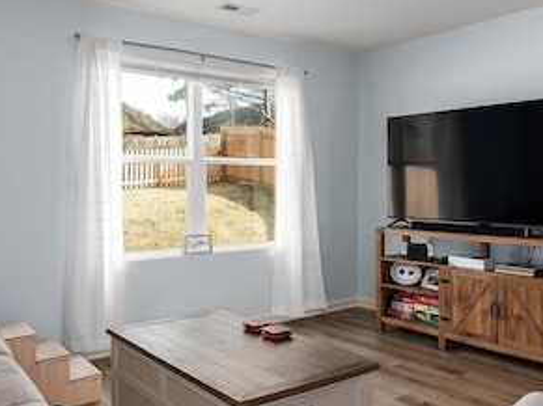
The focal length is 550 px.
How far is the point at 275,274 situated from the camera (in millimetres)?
4673

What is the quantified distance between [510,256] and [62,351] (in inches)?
125

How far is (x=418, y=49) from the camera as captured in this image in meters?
4.78

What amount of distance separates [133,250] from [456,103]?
2798 millimetres

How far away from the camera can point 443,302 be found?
3987mm

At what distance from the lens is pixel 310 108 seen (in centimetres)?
498

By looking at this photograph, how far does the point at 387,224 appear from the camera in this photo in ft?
16.6

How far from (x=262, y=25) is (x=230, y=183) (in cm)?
128

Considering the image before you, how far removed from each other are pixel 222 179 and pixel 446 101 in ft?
6.37

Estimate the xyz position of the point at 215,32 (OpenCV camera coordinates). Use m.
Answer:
(-0.44, -1.34, 4.34)

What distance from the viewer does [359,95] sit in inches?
210

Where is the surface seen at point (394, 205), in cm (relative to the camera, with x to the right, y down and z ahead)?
(100, 3, 451)

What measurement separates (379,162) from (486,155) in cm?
138

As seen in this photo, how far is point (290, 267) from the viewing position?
470 centimetres

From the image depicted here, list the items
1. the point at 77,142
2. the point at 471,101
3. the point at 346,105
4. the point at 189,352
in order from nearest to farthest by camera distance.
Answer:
the point at 189,352 → the point at 77,142 → the point at 471,101 → the point at 346,105

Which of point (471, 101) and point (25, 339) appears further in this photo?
point (471, 101)

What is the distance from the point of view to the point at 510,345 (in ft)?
11.9

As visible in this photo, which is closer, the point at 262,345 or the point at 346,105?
the point at 262,345

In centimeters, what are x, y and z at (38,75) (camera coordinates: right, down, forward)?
(-151, -82, 354)

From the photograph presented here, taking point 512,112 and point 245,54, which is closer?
point 512,112

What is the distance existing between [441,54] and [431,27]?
27 centimetres

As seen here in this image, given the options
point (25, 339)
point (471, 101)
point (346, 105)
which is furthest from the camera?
point (346, 105)

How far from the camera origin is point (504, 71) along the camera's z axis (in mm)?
4178
